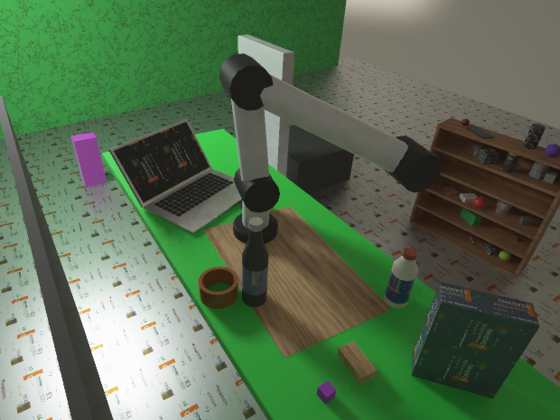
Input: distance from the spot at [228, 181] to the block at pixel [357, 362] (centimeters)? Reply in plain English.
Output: It's about 80 centimetres.
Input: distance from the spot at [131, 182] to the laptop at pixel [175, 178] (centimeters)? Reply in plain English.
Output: It's about 16 centimetres.
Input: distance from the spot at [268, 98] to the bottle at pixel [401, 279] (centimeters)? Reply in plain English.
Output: It's about 51 centimetres.
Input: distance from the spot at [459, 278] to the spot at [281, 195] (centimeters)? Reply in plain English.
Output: It's about 149 centimetres.
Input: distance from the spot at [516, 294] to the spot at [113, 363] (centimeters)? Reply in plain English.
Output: It's about 214 centimetres.
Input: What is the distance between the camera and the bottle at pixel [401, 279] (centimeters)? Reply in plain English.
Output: I'd say 90 centimetres.
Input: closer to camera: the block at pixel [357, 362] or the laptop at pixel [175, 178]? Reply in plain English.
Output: The block.
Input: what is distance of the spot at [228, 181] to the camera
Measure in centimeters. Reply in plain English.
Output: 139 centimetres from the camera.
